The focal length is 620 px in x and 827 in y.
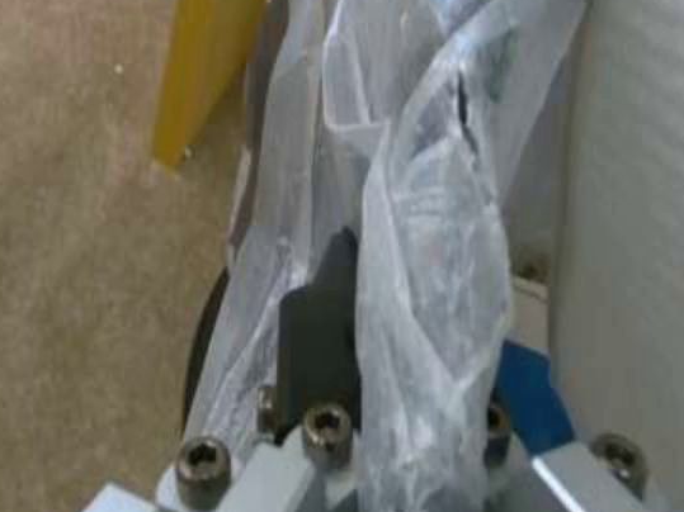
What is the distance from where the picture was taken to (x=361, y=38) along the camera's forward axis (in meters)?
0.145

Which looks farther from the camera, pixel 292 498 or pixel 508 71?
pixel 508 71

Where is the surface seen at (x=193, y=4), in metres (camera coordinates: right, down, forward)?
(-0.097, -0.123, 0.402)

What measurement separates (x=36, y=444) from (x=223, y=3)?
24.4 centimetres

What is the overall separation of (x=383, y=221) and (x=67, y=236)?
390mm

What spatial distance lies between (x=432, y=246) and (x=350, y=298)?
2.9cm

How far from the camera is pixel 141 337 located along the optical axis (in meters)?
0.424

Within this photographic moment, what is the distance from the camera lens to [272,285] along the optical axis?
6.29 inches

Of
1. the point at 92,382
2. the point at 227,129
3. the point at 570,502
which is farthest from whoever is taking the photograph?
the point at 227,129

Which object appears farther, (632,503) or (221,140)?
(221,140)

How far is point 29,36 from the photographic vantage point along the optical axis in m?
0.491

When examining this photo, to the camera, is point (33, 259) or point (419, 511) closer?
point (419, 511)

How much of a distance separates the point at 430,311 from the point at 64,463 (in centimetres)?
34.0

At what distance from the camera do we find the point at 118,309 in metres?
0.428

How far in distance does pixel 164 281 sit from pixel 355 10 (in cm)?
33.6

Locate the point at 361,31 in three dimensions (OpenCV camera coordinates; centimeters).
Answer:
(0.4, -3.9, 14.5)

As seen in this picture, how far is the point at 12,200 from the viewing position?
0.428m

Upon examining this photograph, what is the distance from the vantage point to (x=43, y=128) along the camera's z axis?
0.463 metres

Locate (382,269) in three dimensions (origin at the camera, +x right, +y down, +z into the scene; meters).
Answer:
(0.007, 0.002, 0.102)

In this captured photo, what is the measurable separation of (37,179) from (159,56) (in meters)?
0.143

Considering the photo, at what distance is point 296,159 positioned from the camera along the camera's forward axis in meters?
0.159

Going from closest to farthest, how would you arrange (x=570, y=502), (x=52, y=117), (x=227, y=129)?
1. (x=570, y=502)
2. (x=52, y=117)
3. (x=227, y=129)

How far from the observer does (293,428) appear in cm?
10.6
